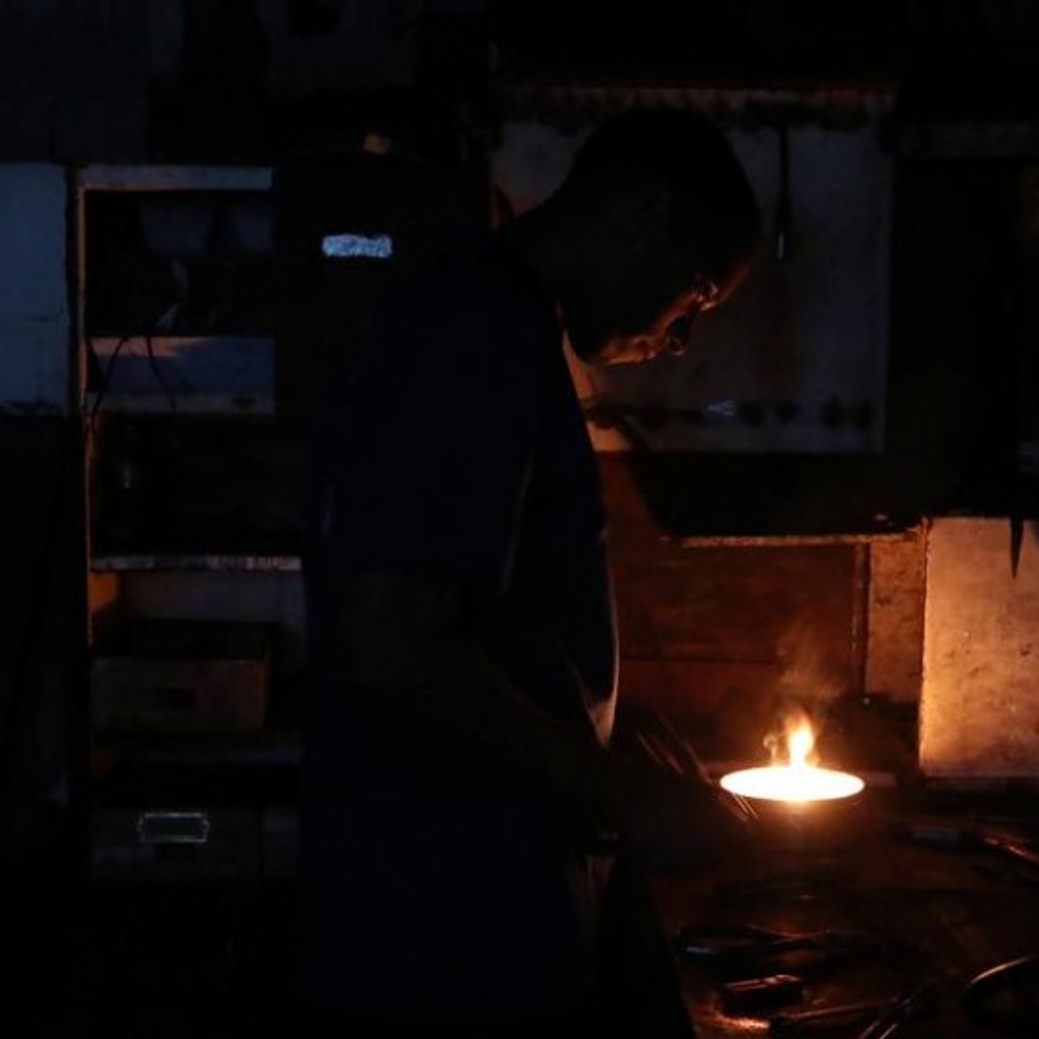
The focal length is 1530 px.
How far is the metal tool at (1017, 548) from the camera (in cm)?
259.4
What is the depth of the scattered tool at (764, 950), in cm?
175.0
